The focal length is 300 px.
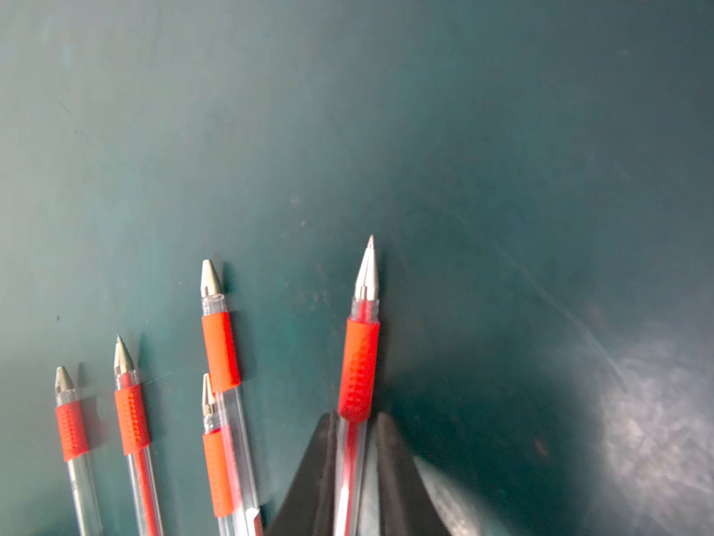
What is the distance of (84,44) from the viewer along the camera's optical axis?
194 mm

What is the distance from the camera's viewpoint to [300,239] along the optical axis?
0.380 ft

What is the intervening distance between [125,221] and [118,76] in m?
0.083

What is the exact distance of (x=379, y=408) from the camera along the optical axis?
101 millimetres

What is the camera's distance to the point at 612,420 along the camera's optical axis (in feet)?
0.246

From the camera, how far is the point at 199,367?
14.1 cm

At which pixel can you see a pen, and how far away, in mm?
[359, 366], 96 mm

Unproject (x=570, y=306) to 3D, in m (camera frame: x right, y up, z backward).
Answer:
(0.055, -0.009, -0.079)

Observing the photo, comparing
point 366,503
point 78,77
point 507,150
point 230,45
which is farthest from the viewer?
point 78,77

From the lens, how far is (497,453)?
0.282 ft

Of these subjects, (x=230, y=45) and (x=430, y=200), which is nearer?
(x=430, y=200)

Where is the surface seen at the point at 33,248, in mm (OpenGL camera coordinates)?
(-249, 14, -225)

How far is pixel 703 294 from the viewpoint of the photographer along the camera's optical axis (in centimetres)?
6.8

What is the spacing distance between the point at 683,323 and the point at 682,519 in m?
0.041

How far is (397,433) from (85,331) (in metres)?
0.211

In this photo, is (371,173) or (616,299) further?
(371,173)

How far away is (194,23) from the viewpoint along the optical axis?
145mm

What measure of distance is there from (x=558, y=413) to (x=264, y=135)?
0.438 ft
